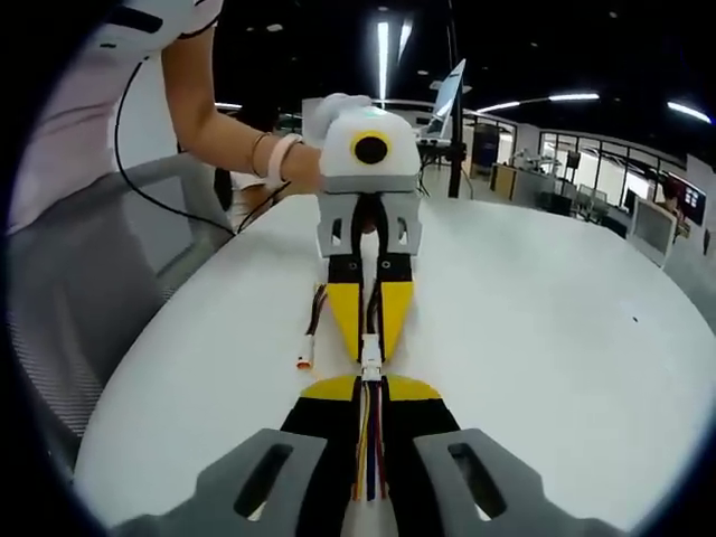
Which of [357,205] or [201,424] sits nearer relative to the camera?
[201,424]

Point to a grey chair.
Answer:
(79, 291)

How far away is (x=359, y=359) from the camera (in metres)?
0.135

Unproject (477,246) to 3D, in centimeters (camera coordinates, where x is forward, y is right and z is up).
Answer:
(32.2, 16.6, 3.9)

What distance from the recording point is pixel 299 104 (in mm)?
4390

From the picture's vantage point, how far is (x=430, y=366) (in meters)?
0.150

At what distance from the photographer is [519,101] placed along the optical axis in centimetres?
351.1

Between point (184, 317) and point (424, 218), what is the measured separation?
15.95 inches

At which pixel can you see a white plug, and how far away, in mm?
(302,361), 144 mm

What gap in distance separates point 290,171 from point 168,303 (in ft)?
0.671

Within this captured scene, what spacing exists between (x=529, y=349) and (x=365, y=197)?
0.620 feet

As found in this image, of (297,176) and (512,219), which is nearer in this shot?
(297,176)

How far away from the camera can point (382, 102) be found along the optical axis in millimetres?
4792

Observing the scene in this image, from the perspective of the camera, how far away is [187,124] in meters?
0.215

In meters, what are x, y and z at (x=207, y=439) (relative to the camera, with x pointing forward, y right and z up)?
(0.091, -0.094, -0.099)

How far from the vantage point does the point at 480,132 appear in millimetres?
4414

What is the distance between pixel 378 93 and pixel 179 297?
20.382ft

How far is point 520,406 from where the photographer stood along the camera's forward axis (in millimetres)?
112

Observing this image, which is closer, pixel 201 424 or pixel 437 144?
pixel 201 424
